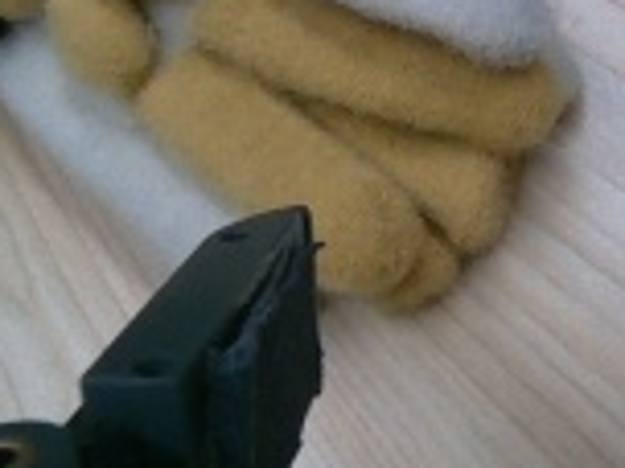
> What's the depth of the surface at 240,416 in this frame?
0.076 metres
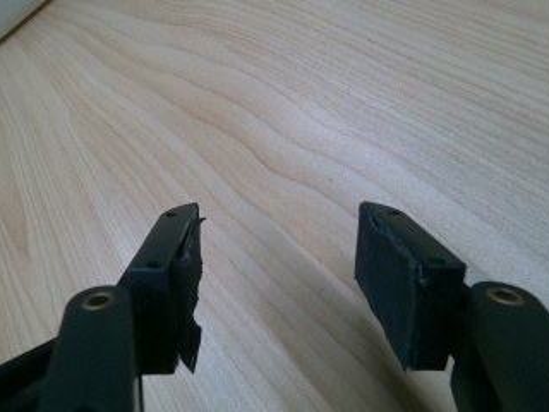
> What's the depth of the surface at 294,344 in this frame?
0.117 metres
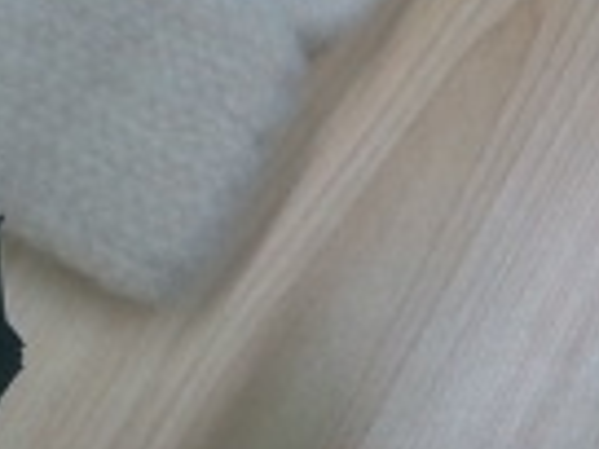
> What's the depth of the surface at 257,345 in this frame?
0.162 metres
